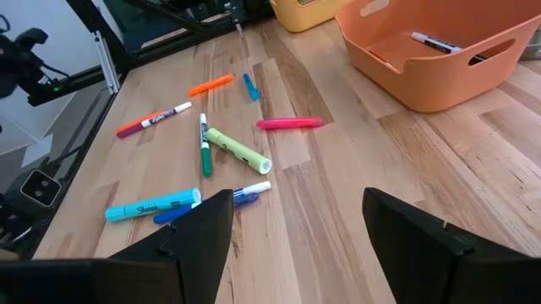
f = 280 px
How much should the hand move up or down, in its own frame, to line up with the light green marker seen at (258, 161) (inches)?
2.5 down

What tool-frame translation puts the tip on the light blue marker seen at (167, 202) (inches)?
5.3 left, 4.2 down and 7.0 forward

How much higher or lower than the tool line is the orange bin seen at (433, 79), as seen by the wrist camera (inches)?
1.1 up

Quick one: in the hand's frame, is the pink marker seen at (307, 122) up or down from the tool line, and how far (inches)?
1.2 down

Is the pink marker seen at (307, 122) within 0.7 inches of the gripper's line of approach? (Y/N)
N

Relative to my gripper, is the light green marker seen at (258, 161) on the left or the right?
left

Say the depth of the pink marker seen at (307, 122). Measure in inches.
13.7

